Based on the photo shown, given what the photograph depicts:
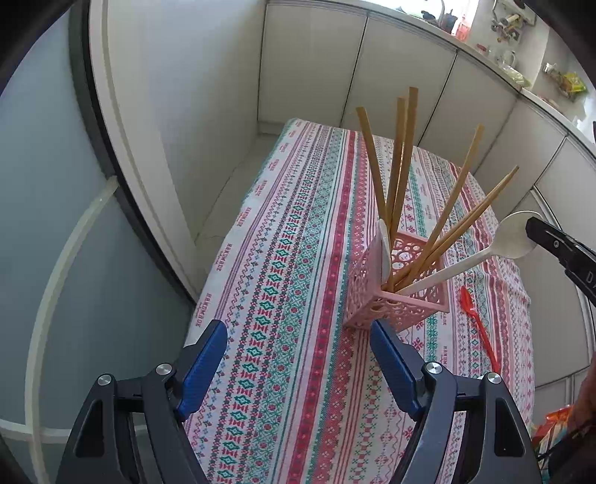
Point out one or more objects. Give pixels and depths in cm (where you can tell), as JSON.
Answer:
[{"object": "white rice paddle", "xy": [384, 246], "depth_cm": 16.4}, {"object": "patterned tablecloth", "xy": [298, 261], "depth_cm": 28.7}, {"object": "pink perforated holder", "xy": [392, 297], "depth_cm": 16.6}, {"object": "white spoon", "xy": [514, 234]}, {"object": "red spoon", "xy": [477, 323], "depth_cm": 26.5}]

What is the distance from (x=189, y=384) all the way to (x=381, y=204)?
0.18 meters

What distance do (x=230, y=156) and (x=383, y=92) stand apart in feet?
2.31

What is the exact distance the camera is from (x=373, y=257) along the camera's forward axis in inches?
7.57

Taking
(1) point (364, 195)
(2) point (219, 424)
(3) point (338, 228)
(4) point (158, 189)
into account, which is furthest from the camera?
(1) point (364, 195)

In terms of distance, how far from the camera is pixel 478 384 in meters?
0.06

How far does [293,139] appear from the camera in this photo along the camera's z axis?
45.2 cm

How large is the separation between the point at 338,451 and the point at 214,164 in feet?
2.53

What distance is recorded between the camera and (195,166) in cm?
54.3

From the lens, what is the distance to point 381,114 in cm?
83.2

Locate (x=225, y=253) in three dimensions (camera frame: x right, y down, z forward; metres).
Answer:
(-0.093, -0.010, 0.278)

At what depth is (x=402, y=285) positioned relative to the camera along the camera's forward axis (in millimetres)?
218

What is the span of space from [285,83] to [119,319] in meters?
1.03

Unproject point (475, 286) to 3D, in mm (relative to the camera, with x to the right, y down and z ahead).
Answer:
(302, 44, 308)

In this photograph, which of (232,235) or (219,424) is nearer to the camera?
(219,424)

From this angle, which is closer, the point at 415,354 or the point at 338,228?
the point at 415,354

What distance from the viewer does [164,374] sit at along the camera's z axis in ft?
0.21

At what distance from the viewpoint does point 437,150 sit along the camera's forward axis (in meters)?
0.91
